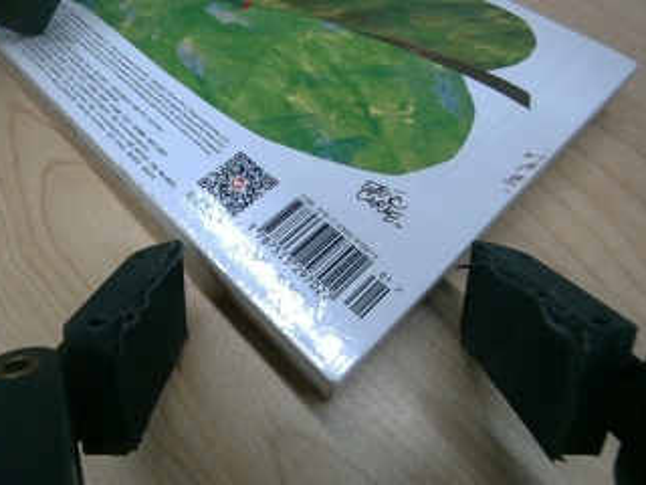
Q: How do the surface at (580,243) and the book at (315,122) compare, which is closer to the camera?
A: Looks like the book at (315,122).
Q: Now find how far the surface at (580,243) is from the book at (315,122).
A: Roughly 8.5 cm in a straight line.
Q: which one is more distant the surface at (550,391) or the surface at (455,95)
A: The farther one is the surface at (455,95).
Q: What's the 3D distance the surface at (574,221) to the surface at (120,102)?
A: approx 14.4 cm
Q: Between the surface at (148,209) and the surface at (550,391), how far is it?
A: The distance is about 10.3 cm.
